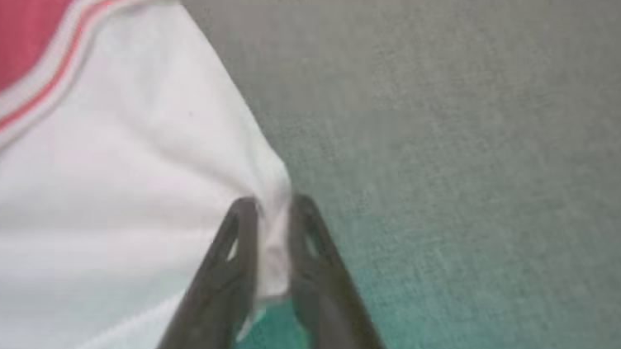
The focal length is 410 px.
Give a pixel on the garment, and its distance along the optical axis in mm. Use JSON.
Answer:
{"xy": [10, 120], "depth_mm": 119}

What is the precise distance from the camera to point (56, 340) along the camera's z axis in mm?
100

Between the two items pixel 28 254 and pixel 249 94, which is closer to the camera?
pixel 28 254

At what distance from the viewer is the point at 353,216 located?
0.429 feet

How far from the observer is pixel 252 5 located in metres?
0.171

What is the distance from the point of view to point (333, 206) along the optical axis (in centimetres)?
13.1

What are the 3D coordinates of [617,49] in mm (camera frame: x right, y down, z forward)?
(123, -51, 174)

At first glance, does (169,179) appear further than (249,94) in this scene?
No

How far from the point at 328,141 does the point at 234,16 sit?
7.0 cm

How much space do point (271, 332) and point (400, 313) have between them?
3.7cm

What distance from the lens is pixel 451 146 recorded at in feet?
0.476

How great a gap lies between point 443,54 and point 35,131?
0.488ft

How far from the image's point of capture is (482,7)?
0.179m

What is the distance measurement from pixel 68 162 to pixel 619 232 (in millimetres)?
172

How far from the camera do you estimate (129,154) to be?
4.59 inches

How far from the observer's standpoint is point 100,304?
0.336 feet

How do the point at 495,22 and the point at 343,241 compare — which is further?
the point at 495,22

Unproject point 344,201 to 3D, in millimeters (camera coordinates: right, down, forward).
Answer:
(11, 9, 133)
